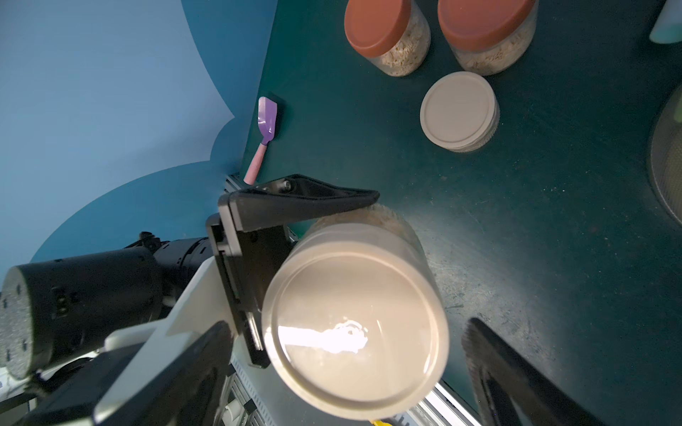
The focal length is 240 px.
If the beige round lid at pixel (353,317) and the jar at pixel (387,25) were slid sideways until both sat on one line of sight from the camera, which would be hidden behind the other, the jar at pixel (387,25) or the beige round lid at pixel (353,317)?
the jar
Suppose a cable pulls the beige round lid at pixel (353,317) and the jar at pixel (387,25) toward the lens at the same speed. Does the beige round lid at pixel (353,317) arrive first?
yes
